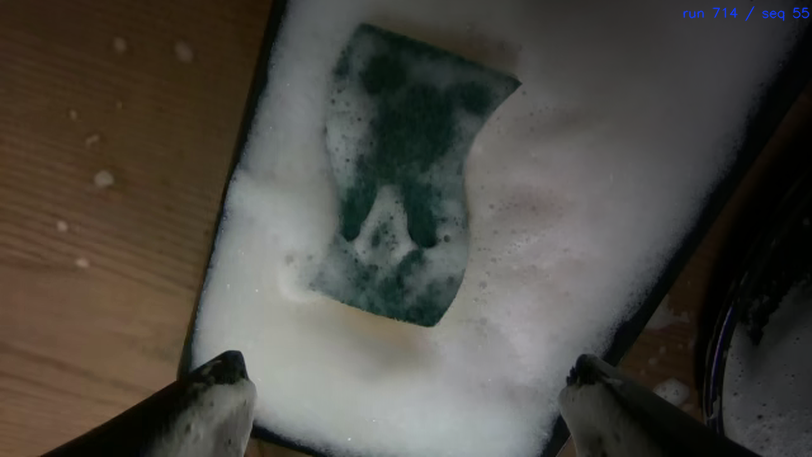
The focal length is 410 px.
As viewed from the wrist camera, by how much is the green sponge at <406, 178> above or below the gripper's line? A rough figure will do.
1 centimeter up
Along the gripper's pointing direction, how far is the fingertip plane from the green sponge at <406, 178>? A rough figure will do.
11 centimeters
